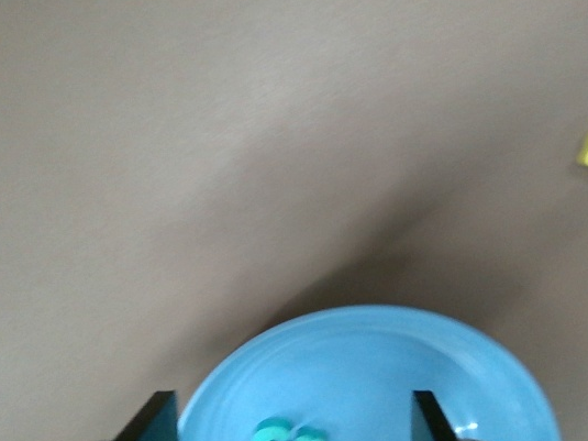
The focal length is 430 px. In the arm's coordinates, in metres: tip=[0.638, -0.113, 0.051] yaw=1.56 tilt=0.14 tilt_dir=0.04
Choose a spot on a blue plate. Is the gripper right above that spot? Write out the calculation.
Blue plate: pixel (339, 371)
Spot straight below the gripper: (300, 345)
Gap right in the picture ≈ 0.019 m
Gap up in the picture ≈ -0.018 m
Picture right, in the arm's axes = (cos(yaw), sin(yaw)) = (cos(1.56), sin(1.56)) = (0.011, 1.000)
Picture up, in the arm's axes = (-sin(yaw), cos(yaw)) = (-1.000, 0.011)
Move = gap right × picture right + gap up × picture up = 0.019 × (0.011, 1.000) + (-0.018) × (-1.000, 0.011) = (0.018, 0.019) m
Goal = tip + move = (0.638, -0.113) + (0.018, 0.019) = (0.656, -0.094) m
Distance to move = √(0.018² + 0.019²) = 0.026 m
Lined up (within 0.02 m)? 0.026 ≥ 0.02, so no
